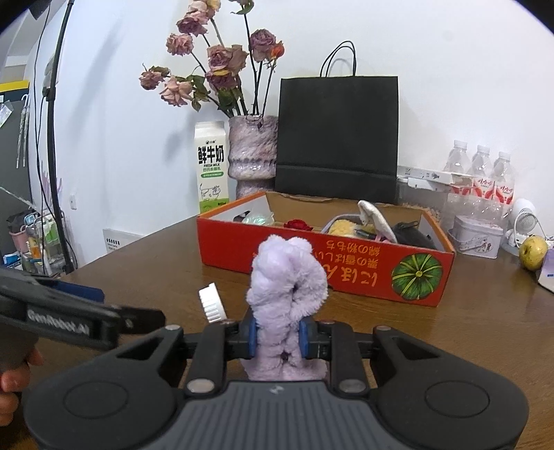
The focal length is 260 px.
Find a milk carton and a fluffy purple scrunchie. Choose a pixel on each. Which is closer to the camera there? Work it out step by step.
Milk carton: pixel (212, 172), depth ≈ 54.5 cm
Fluffy purple scrunchie: pixel (289, 277), depth ≈ 10.9 cm
Comparison: 10.9 < 54.5
Closer to the camera: fluffy purple scrunchie
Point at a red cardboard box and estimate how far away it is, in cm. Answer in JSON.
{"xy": [346, 262], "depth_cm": 27.6}
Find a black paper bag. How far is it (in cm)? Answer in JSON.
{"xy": [337, 137], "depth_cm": 45.7}
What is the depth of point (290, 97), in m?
0.468
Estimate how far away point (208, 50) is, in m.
0.379
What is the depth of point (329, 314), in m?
0.257
